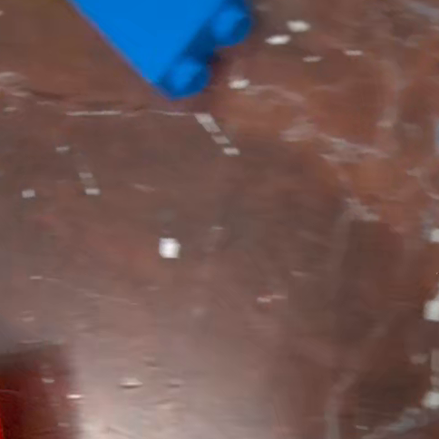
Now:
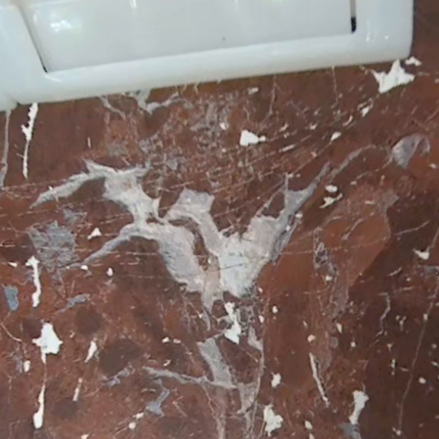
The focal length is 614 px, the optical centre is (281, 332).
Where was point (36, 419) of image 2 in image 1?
[432, 309]
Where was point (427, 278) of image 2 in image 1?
out of view
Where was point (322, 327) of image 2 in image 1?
out of view
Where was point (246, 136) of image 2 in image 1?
out of view
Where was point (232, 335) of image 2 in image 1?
out of view
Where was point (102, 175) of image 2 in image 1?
out of view
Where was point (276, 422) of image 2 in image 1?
out of view
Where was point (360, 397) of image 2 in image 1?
out of view
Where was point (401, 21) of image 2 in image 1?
out of view
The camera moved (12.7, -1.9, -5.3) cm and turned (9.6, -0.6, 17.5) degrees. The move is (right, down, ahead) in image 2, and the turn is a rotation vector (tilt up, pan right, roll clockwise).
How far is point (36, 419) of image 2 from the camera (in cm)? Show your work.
Match in image 1: (432, 309)
Lens distortion: small, but non-square pixels can throw off triangulation
Depth ≈ 21.2 cm
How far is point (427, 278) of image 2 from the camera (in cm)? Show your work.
Match in image 1: out of view, so can't triangulate
Depth ≈ 19.4 cm
